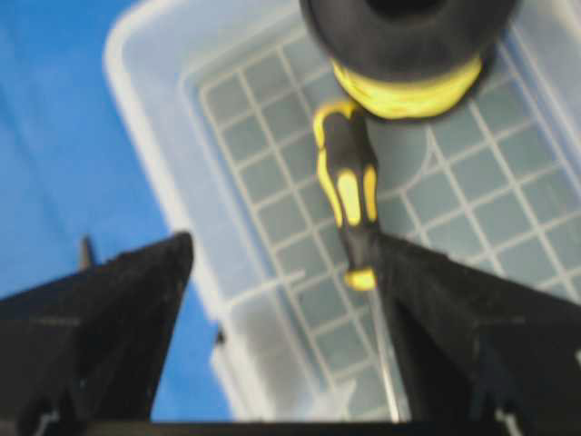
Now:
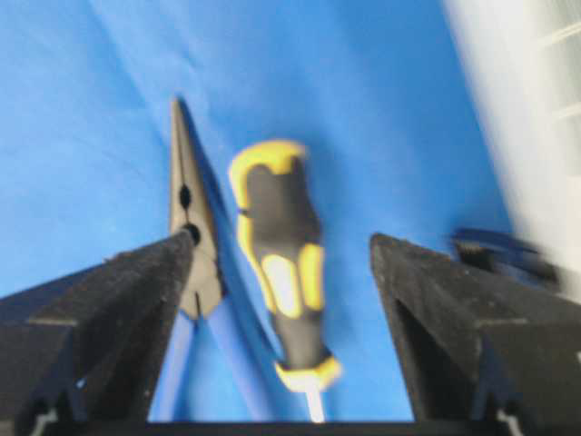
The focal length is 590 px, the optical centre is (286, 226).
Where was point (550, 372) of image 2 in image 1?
on the gripper
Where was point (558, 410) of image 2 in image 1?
on the gripper
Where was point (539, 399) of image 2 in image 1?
on the gripper
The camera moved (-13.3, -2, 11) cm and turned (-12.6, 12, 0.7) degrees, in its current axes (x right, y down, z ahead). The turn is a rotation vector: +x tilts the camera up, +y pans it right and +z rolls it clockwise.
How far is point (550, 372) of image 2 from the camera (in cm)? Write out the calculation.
Same point in image 1: it moves with the camera, so can't triangulate
Depth by eye ≈ 7.8 cm
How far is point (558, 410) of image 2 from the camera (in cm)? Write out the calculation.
Same point in image 1: it moves with the camera, so can't triangulate
Depth by eye ≈ 7.8 cm
